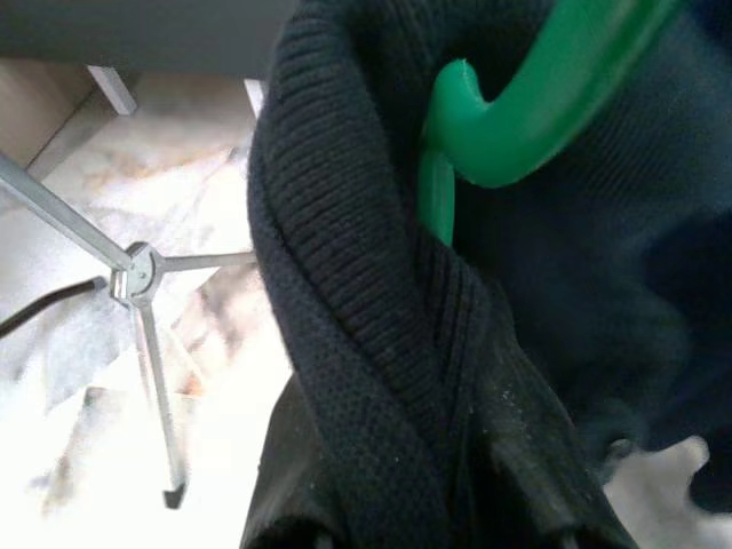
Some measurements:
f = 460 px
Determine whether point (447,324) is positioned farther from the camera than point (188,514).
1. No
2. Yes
1. No
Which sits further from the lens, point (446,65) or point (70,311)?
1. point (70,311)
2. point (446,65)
1. point (70,311)
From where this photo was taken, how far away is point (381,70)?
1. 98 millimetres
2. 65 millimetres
2. 65 millimetres
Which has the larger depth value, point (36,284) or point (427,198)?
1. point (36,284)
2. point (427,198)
1. point (36,284)
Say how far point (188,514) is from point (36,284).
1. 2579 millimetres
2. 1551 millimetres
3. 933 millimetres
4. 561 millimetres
4. 561 millimetres
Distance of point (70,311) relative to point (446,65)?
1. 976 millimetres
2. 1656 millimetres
1. 976 millimetres
